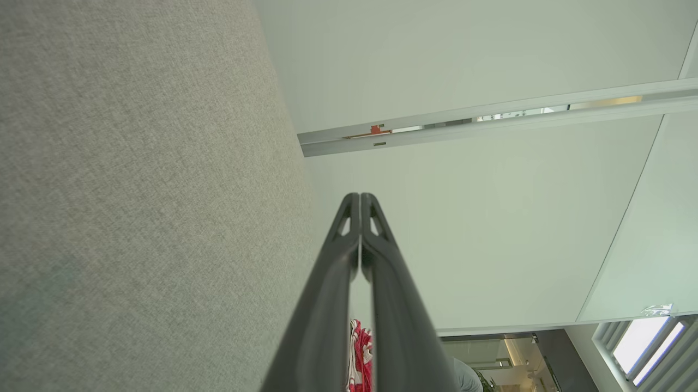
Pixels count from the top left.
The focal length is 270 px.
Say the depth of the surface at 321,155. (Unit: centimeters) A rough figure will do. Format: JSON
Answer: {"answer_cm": 79}
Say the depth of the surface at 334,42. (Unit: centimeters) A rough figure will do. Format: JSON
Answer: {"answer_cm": 63}
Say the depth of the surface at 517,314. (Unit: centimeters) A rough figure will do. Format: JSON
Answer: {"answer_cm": 106}
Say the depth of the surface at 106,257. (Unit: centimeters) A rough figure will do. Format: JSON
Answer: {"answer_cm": 13}
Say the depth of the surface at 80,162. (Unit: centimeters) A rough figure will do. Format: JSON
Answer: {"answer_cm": 13}
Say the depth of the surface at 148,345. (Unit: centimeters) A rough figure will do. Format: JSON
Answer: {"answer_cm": 15}
